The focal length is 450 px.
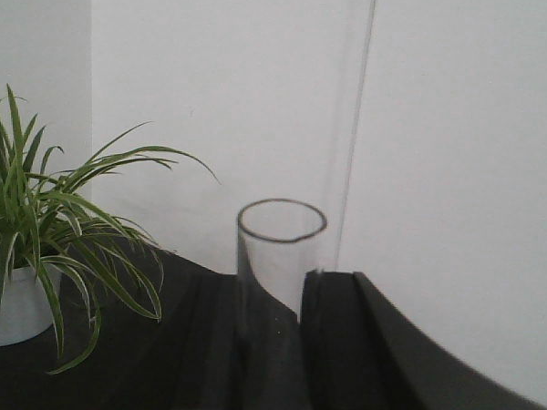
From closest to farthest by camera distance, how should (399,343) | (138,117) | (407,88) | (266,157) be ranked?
1. (399,343)
2. (407,88)
3. (266,157)
4. (138,117)

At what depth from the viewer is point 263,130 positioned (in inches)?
33.22

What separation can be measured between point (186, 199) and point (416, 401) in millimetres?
961

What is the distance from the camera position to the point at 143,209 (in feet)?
3.619

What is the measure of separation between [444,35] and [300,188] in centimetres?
34.2

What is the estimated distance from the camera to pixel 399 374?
76 mm

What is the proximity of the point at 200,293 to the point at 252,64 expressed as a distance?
30.50 inches

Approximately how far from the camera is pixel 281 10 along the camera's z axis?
0.776 m

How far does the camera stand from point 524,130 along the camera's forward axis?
0.595m

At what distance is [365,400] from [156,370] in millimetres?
38

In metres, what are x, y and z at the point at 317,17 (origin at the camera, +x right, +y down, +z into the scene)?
(0.073, -0.312, 0.738)

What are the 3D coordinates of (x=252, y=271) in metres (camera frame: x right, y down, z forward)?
(-0.005, 0.015, 0.106)

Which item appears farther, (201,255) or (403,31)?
(201,255)

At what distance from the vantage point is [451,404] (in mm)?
67

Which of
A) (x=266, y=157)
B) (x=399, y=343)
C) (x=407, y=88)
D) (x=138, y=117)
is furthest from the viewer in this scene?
(x=138, y=117)

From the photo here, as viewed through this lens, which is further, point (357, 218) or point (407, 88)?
point (357, 218)

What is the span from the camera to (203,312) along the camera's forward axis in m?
0.106

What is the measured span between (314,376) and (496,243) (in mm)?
630

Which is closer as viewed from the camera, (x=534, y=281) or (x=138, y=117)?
(x=534, y=281)

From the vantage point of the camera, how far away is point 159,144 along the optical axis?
1.027 meters

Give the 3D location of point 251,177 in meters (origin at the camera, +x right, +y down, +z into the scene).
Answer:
(-0.044, -0.055, 0.883)

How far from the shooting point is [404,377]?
0.244ft
